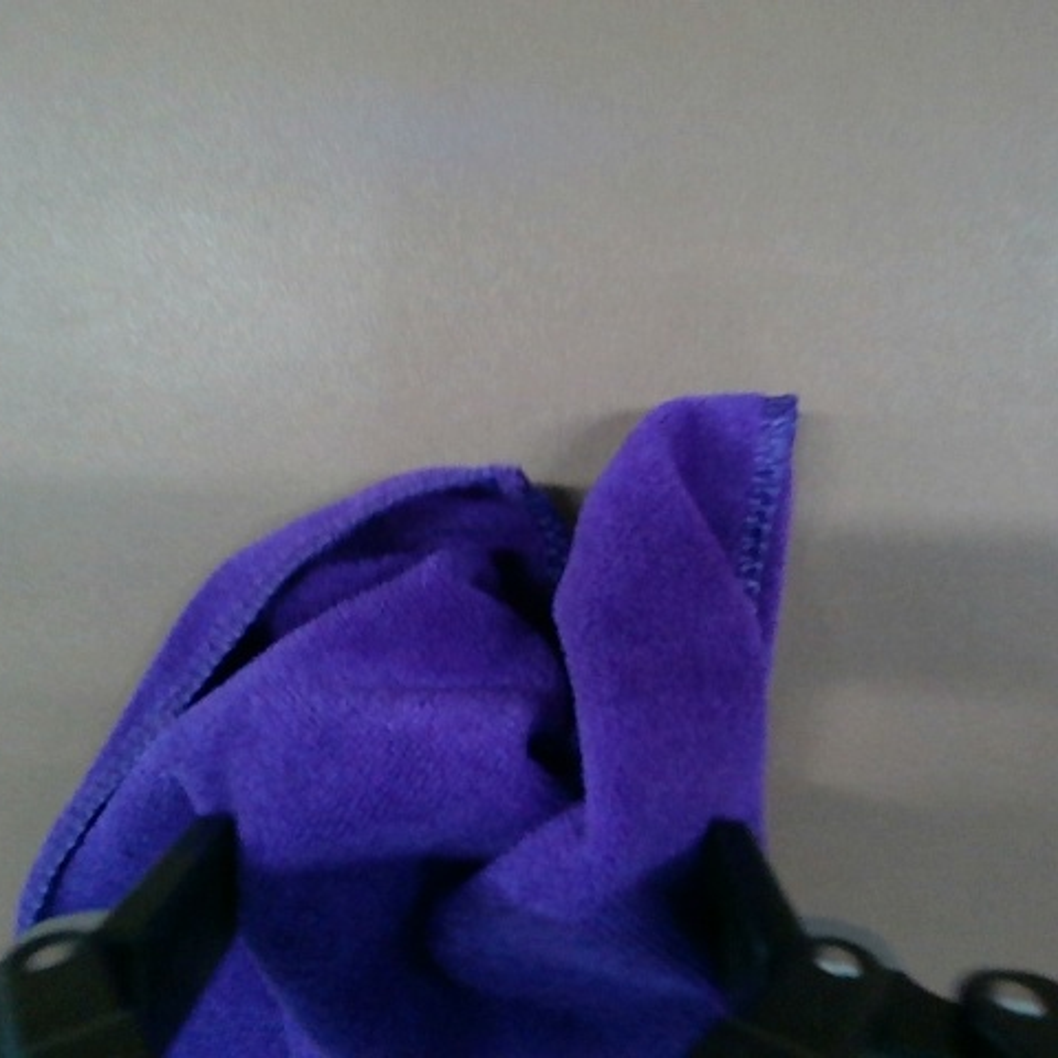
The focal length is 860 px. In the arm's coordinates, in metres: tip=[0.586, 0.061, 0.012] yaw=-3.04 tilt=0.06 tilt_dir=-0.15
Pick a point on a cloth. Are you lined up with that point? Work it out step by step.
Cloth: at (486, 664)
Going straight down, the gripper lands at: (480, 842)
Gap right in the picture ≈ 0.004 m
Gap up in the picture ≈ 0.040 m
Picture right, in the arm's axes = (cos(yaw), sin(yaw)) = (cos(-3.04), sin(-3.04)) = (-0.995, -0.101)
Picture up, in the arm's axes = (-sin(yaw), cos(yaw)) = (0.101, -0.995)
Move = gap right × picture right + gap up × picture up = 0.004 × (-0.995, -0.101) + 0.040 × (0.101, -0.995) = (0.000, -0.040) m
Target = tip + move = (0.586, 0.061) + (0.000, -0.040) = (0.586, 0.021) m
Distance to move = √(0.000² + (-0.040)²) = 0.040 m
Lined up (within 0.02 m)? 0.040 ≥ 0.02, so no
